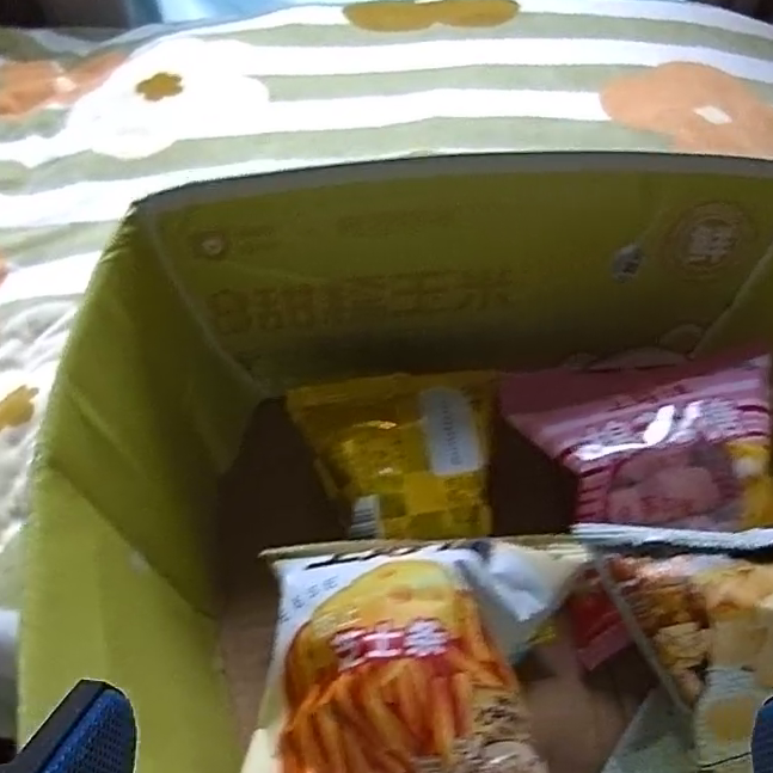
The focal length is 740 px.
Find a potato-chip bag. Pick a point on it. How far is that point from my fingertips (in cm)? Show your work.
Where the fingertips would meet: pixel (444, 677), depth ≈ 13.1 cm
Potato-chip bag: pixel (403, 448), depth ≈ 29.3 cm
Forward = object depth - fingertip depth = 29.3 - 13.1 = 16.2 cm
Right of the fingertips ≈ -1.6 cm
Down from the fingertips ≈ -4.9 cm
Distance = √(forward² + right² + down²) = √(16.2² + (-1.6)² + (-4.9)²) = 17.0 cm
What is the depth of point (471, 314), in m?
0.337
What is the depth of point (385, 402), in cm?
30.6
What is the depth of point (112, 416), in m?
0.244
